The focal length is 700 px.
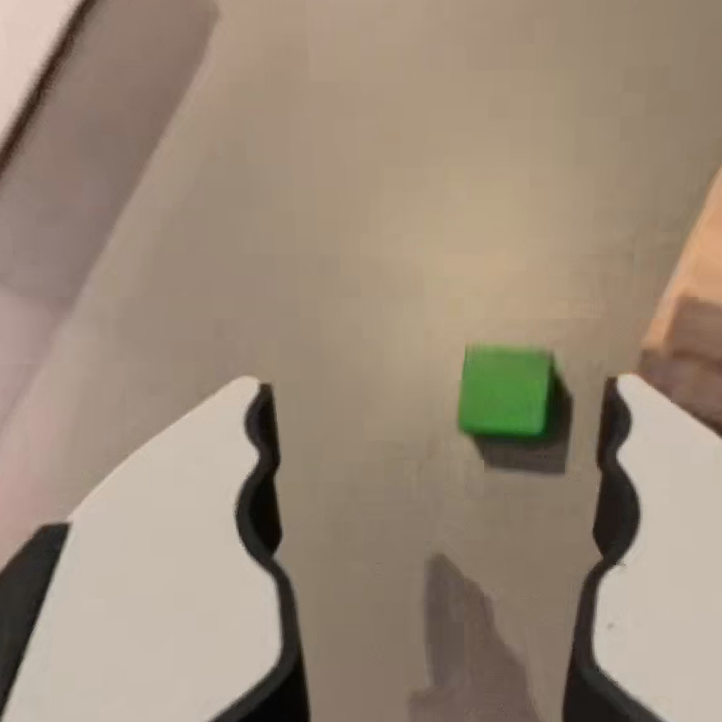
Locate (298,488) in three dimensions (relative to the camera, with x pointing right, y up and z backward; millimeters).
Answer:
(-20, -44, -237)

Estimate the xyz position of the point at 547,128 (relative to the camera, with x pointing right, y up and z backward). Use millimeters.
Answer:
(65, 77, -240)

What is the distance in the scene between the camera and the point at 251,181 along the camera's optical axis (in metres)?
0.273

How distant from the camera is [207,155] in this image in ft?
0.927

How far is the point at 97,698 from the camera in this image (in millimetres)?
69

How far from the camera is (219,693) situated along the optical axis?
68 millimetres

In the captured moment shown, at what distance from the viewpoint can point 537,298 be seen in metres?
0.226

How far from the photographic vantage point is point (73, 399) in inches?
10.82

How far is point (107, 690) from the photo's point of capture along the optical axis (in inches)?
2.74

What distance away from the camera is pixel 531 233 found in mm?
232

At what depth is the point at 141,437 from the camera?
0.262 m
